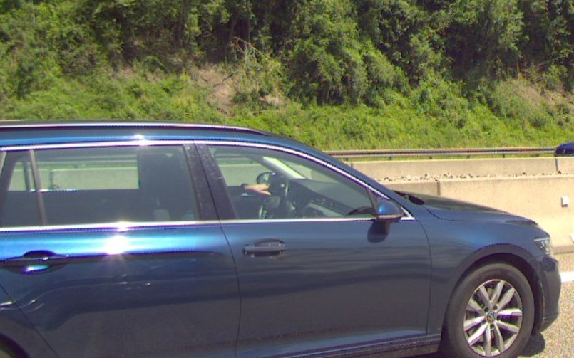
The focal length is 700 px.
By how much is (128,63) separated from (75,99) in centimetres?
443

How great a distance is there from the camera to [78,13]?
34919mm

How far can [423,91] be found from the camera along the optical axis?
38.8 m

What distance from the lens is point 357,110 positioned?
35.8m

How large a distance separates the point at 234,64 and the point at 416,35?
10853mm

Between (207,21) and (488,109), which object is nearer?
(207,21)

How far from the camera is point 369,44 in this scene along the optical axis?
37751 millimetres

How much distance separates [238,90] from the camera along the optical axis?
35059 millimetres

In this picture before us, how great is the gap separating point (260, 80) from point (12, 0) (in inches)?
457

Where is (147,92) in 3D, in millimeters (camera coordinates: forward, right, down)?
(32866, -6129, -3768)

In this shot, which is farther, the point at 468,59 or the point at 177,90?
the point at 468,59

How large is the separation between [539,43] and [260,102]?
25.6 m

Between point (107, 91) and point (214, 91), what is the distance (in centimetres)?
519

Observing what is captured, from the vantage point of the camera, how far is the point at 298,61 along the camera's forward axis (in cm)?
3683

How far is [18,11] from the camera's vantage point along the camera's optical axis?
109ft

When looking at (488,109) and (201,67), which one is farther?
(488,109)

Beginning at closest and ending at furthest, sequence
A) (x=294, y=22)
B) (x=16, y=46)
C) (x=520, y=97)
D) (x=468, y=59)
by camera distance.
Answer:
(x=16, y=46), (x=294, y=22), (x=520, y=97), (x=468, y=59)

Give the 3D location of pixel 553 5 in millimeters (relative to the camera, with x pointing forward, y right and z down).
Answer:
(44430, 17842, -11209)

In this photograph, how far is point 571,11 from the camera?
44.2 m

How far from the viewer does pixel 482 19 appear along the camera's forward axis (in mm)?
39369

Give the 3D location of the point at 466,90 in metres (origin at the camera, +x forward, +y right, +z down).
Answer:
(40.41, 10.64, -5.02)

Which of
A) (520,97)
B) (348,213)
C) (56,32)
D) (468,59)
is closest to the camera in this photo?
(348,213)

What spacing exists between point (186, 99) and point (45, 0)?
7436 mm
